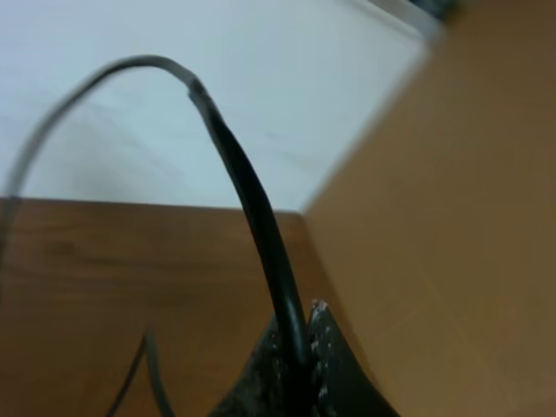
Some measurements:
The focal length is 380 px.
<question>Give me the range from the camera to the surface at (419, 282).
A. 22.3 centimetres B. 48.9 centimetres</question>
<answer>B.</answer>
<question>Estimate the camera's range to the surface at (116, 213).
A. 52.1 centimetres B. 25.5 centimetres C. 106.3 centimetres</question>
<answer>A.</answer>
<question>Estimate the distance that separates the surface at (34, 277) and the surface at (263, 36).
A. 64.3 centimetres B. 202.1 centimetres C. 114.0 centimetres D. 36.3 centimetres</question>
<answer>D.</answer>
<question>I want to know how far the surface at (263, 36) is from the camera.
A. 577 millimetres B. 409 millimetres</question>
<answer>B.</answer>
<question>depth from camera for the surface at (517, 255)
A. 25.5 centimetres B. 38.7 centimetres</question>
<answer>B.</answer>
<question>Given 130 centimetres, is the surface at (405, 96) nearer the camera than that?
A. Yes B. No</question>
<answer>A.</answer>
